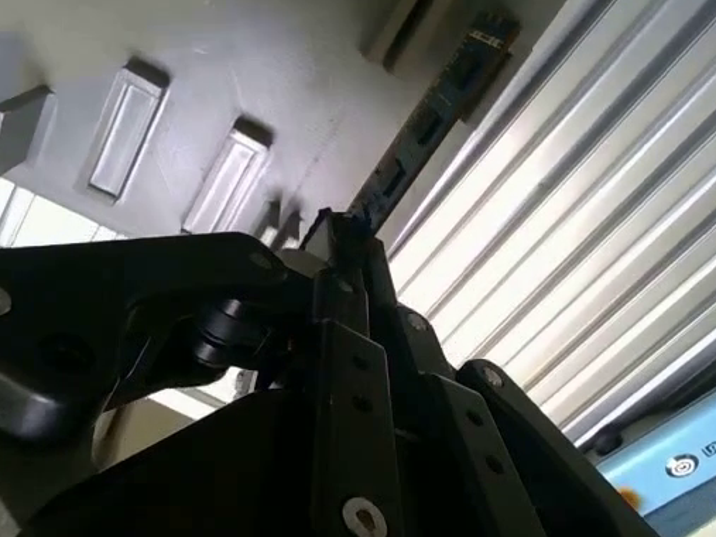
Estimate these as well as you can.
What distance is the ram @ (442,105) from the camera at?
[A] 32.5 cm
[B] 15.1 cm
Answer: B
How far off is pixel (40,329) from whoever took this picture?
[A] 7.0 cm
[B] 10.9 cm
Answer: A
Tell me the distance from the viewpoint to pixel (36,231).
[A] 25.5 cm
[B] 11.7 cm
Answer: A
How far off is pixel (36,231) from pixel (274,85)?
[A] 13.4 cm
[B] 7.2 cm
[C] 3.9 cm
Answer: A
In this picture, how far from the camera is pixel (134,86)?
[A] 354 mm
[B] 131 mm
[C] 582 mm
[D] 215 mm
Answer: D
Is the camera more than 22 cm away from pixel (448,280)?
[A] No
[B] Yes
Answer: B
